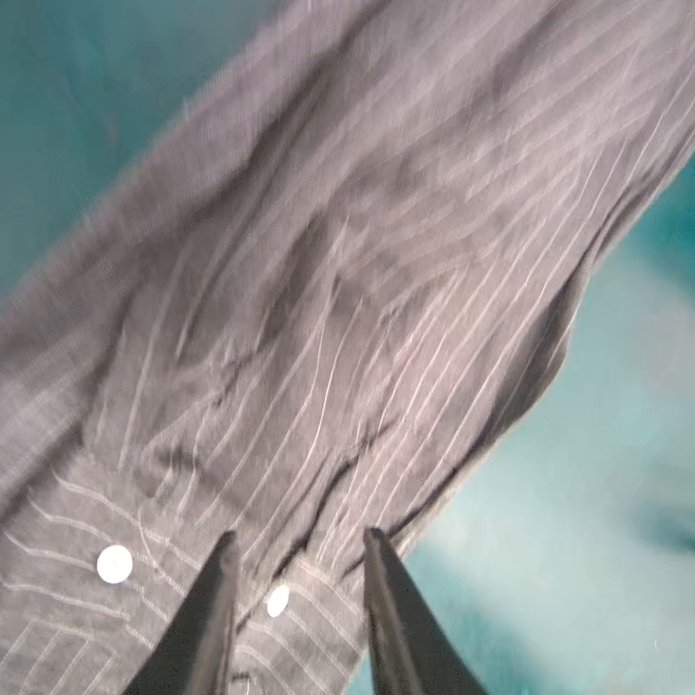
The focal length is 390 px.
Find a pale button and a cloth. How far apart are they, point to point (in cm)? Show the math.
Pale button: at (116, 560), depth ≈ 15.8 cm
Cloth: at (262, 360), depth ≈ 16.7 cm
Gap across the image ≈ 9.6 cm
Depth gap = 16.7 - 15.8 = 0.9 cm
Distance = √(gap across the image² + depth gap²) = √(9.6² + 0.9²) = 9.6 cm
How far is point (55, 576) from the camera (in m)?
0.150
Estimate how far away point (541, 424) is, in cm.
25.5
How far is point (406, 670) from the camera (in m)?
0.064
